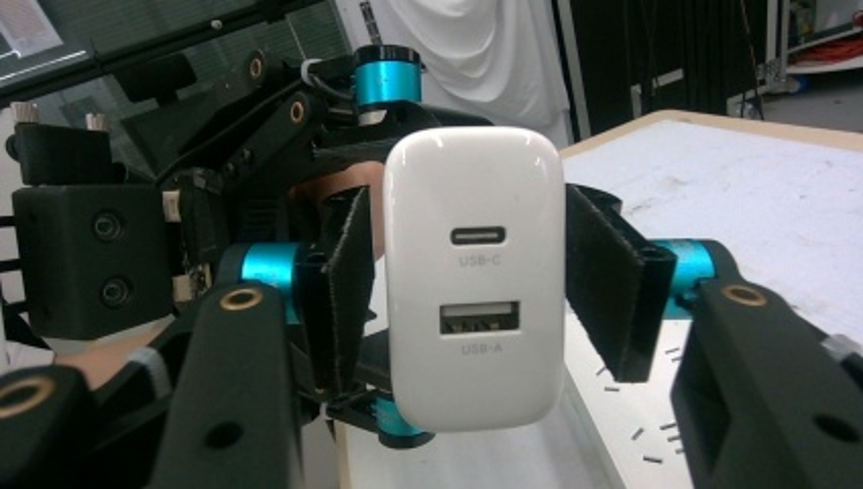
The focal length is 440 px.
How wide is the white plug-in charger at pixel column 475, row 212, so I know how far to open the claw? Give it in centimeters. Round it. 3 cm
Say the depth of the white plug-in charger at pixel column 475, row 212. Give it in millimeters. 85 mm
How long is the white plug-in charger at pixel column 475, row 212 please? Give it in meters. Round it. 0.06 m
